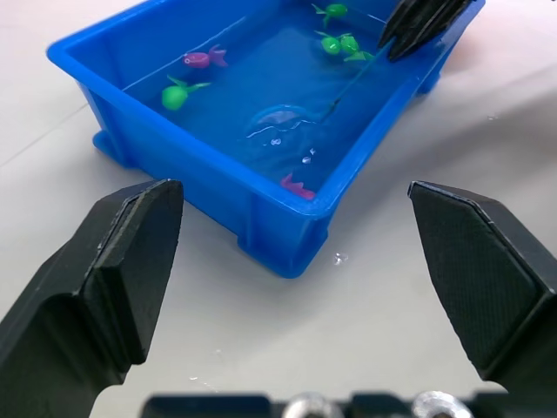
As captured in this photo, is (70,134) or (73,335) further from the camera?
(70,134)

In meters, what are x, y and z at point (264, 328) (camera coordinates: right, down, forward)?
(-0.009, 0.071, 0.197)

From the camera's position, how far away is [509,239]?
63 millimetres

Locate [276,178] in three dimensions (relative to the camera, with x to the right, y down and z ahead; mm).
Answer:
(-2, -19, 232)

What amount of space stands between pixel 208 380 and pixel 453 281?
0.15 m

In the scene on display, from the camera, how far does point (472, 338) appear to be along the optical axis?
2.77 inches

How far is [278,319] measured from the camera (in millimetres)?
201

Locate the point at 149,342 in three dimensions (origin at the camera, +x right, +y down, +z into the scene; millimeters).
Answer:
(-27, 29, 71)

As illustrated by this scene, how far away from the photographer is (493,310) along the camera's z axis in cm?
6.6

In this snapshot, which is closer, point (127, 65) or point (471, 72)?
point (127, 65)

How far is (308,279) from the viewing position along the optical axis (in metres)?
0.22

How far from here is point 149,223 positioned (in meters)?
0.07

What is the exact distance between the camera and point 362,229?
0.24 metres

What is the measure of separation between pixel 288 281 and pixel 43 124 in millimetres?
227

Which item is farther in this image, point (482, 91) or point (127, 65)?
point (482, 91)

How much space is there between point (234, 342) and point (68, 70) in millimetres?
176

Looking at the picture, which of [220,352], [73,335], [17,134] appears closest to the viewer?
[73,335]

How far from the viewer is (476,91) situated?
13.38 inches

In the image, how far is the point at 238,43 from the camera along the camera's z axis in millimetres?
301

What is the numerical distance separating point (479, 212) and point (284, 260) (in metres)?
0.14

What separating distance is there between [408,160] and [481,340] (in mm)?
228

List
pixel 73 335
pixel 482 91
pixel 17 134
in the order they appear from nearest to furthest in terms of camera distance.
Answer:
pixel 73 335 < pixel 17 134 < pixel 482 91

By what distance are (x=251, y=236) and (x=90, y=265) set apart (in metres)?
0.14
